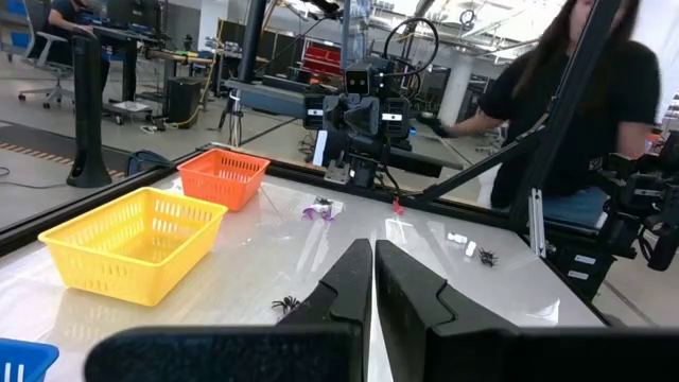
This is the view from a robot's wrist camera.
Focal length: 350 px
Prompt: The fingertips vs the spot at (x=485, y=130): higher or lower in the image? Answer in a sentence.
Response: In the image, the fingertips appear lower than the spot at (x=485, y=130).

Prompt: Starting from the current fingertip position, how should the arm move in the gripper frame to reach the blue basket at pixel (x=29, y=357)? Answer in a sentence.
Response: Shift 19.0 cm to the left, 9.9 cm down and 5.5 cm forward.

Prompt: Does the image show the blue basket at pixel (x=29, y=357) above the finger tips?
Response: No.

